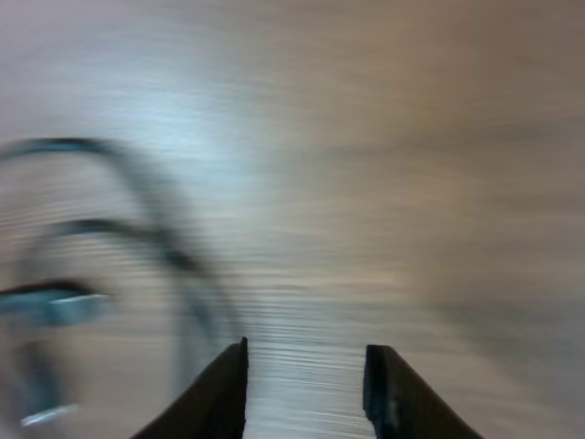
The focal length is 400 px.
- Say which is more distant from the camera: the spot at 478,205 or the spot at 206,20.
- The spot at 206,20.
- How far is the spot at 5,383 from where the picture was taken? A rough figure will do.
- 244 millimeters.
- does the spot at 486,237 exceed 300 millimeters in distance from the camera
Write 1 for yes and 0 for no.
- 0
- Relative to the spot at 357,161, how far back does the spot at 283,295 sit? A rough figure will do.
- 23 millimeters.
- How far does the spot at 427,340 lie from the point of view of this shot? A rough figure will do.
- 141 millimeters.
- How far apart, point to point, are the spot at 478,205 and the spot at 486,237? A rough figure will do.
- 11 millimeters.
